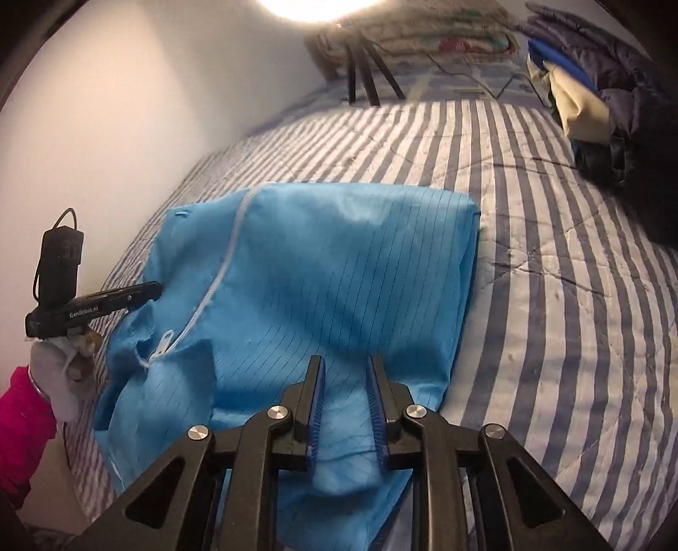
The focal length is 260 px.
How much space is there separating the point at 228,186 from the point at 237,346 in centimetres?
26.5

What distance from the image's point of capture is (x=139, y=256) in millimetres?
355

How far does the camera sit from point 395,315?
0.12 meters

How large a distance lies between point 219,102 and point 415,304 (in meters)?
0.67

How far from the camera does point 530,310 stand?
107 millimetres

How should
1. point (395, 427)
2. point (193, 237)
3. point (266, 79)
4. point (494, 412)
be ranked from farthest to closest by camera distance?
point (266, 79) → point (193, 237) → point (494, 412) → point (395, 427)

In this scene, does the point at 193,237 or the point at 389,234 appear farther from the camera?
the point at 193,237

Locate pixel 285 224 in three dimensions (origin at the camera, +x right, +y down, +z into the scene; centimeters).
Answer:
(-3.1, -3.6, 14.9)

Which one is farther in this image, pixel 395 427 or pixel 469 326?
pixel 469 326

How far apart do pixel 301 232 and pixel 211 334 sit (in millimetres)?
83

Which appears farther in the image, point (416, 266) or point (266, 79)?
point (266, 79)

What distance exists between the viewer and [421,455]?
0.06 meters

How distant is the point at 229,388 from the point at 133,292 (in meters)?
0.16

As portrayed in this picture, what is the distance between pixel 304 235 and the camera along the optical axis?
14.4 centimetres

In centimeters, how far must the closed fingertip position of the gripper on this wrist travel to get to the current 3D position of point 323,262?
4.9

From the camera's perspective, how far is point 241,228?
0.16 metres

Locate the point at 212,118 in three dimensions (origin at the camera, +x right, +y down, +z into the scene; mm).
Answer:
(-303, -407, 476)

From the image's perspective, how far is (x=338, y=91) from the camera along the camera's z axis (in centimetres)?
52.9

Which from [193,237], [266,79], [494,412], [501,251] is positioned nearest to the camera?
[494,412]

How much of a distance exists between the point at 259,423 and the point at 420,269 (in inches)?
3.90

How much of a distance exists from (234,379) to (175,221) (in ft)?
0.52

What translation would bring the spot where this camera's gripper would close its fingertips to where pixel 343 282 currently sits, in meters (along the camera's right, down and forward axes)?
(0.002, -0.038, 0.002)

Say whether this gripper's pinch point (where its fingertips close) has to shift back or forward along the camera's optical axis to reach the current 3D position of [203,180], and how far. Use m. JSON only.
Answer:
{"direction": "forward", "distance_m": 0.250}

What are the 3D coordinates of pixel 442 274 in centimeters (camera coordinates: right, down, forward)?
(5.3, -0.5, 12.0)

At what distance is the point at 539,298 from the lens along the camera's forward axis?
0.11 metres

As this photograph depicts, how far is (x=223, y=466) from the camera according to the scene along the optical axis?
0.193ft

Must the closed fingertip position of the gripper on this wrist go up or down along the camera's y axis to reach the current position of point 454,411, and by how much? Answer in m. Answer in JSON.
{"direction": "down", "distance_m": 0.026}
